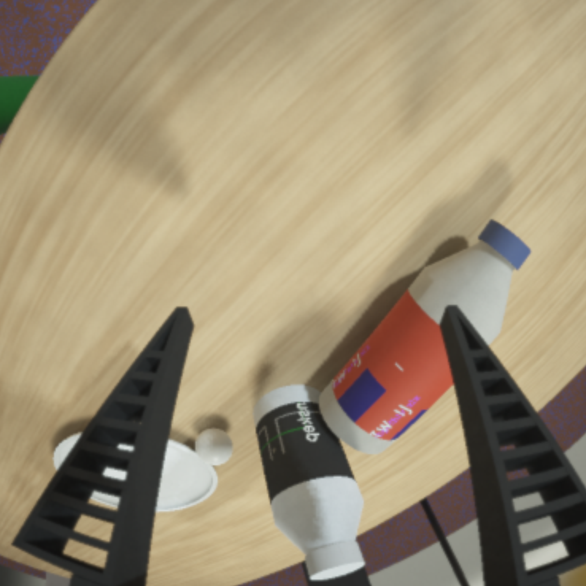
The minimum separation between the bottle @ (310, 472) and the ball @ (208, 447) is 1.9 cm.
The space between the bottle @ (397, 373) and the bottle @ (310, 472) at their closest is 0.6 cm.
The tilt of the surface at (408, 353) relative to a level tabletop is 58 degrees.
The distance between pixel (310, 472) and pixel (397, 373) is 7.2 cm.
